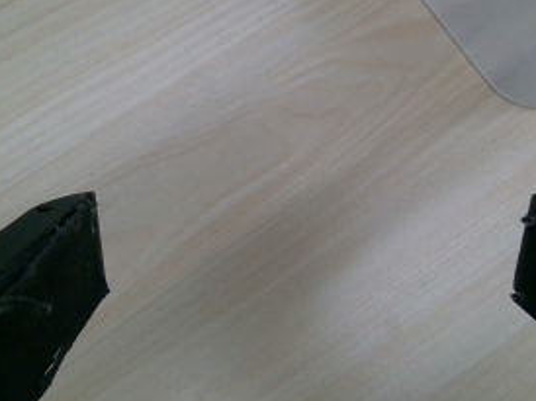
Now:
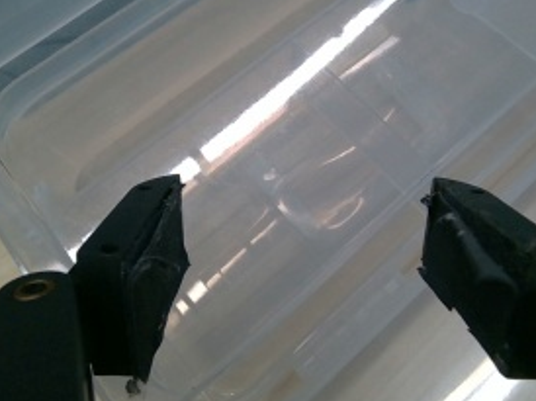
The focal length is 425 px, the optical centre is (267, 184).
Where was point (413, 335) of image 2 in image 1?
out of view
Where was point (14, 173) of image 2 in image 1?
out of view
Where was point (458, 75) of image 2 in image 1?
out of view
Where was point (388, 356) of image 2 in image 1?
out of view
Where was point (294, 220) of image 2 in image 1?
out of view
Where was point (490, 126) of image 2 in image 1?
out of view
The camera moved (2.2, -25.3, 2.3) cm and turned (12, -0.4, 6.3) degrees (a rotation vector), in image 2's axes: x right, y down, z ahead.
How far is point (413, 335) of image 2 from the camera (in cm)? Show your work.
In image 1: out of view, so can't triangulate
Estimated depth ≈ 24.2 cm
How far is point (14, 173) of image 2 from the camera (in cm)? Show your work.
In image 1: out of view, so can't triangulate
Estimated depth ≈ 26.5 cm
